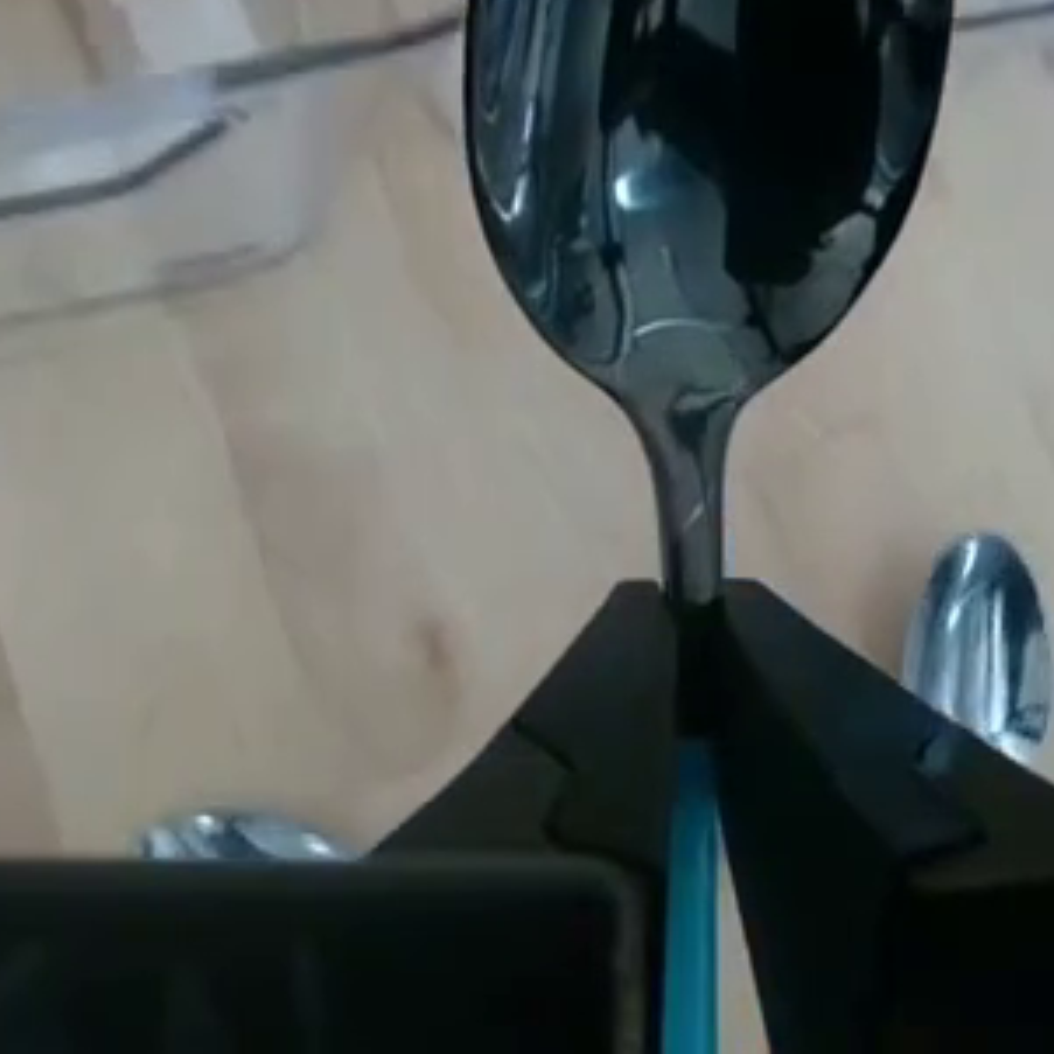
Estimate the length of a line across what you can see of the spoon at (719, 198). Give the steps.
Real size ≈ 3.7 cm
Edge pixels: (472, 185), (909, 208)
Size in the image = √((909 - 472)² + (208 - 185)²) = 438 px
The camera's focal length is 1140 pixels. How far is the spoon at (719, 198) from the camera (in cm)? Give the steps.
Depth = focal length · real size / size in the image = 1140 · 3.7 / 438 = 9.6 cm
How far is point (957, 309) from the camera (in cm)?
27.8
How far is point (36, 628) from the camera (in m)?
0.20
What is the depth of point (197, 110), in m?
0.22
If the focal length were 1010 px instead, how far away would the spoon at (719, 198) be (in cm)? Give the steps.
Depth = focal length · real size / size in the image = 1010 · 3.7 / 438 = 8.5 cm
